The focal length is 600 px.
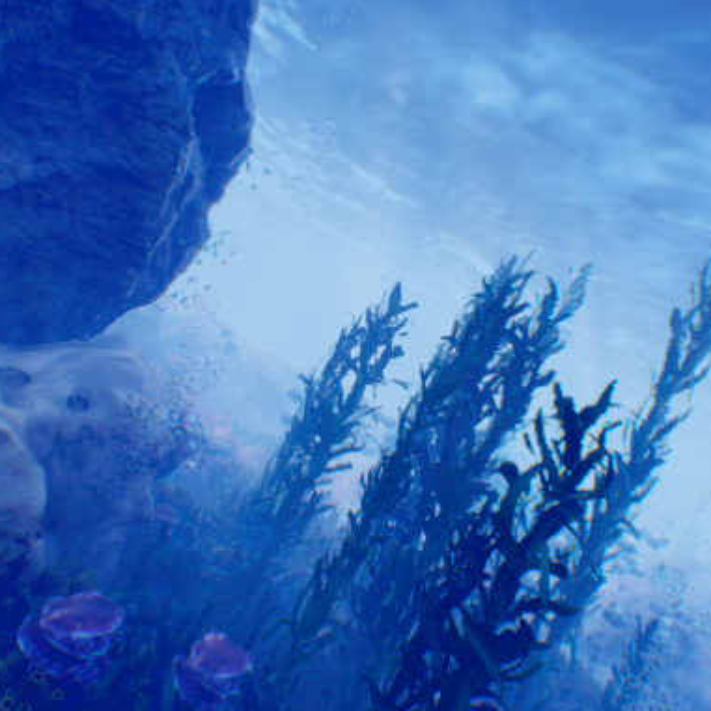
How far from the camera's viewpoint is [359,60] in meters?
17.2

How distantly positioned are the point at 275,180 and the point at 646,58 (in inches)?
1228

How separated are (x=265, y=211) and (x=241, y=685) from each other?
169ft

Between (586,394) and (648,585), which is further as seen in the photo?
(586,394)

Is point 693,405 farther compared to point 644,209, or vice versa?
point 693,405

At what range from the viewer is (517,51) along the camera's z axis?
508 inches

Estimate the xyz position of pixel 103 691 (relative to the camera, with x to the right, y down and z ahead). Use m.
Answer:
(-2.39, 3.17, 6.08)

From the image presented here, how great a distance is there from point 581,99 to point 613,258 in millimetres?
10013

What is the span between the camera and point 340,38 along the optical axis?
649 inches

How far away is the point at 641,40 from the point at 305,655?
460 inches

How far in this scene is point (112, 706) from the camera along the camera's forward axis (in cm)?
667

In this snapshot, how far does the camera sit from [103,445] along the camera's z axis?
26.5 feet

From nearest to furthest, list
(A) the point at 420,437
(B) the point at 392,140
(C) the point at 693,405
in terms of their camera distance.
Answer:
(A) the point at 420,437, (B) the point at 392,140, (C) the point at 693,405

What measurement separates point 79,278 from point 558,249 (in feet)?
65.7

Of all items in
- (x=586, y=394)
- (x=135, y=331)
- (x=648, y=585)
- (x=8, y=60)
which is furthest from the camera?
(x=586, y=394)

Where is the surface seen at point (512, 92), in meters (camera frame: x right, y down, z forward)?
(4.03, -6.78, 14.64)

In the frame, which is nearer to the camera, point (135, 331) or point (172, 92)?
point (172, 92)

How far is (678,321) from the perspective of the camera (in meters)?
7.85

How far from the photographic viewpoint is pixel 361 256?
2050 inches

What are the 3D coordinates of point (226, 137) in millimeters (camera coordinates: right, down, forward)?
(-1940, -3354, 8939)

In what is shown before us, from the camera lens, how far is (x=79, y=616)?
6315mm

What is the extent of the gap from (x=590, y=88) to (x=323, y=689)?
12718 mm

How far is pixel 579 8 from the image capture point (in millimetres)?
10690
